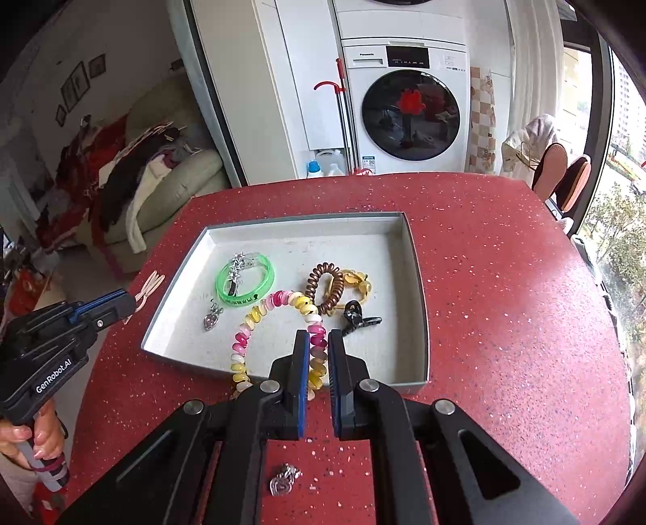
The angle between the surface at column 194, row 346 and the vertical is 88 degrees.
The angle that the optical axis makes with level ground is 45 degrees.
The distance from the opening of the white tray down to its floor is 2.7 centimetres.
